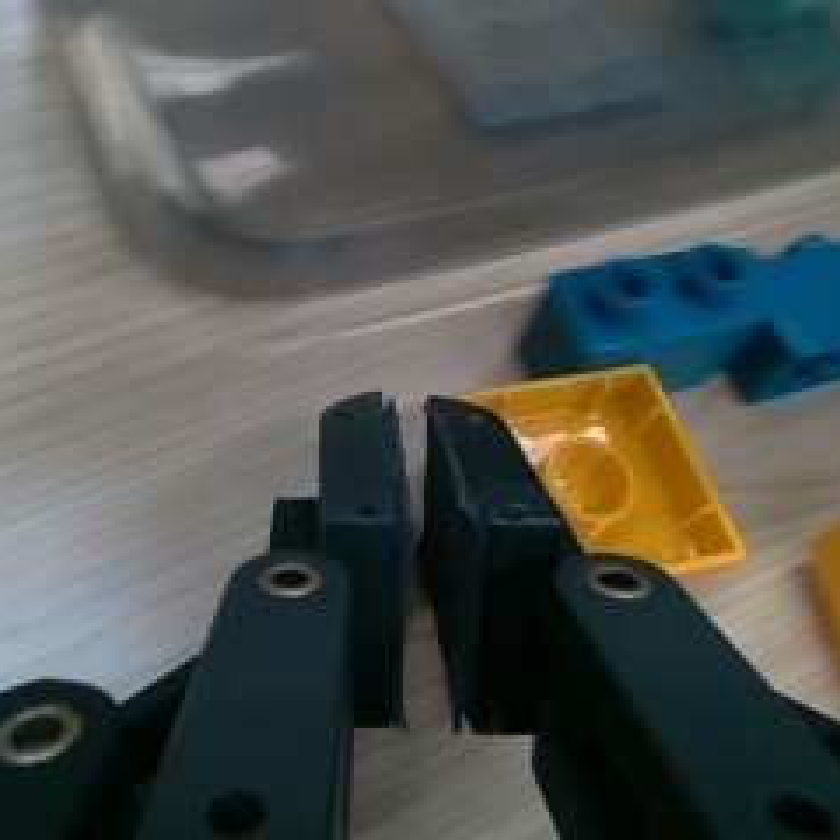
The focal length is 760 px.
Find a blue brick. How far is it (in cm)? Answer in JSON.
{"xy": [656, 309], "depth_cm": 11.4}
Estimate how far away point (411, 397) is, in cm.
12.2
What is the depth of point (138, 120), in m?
0.148
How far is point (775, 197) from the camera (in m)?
0.156
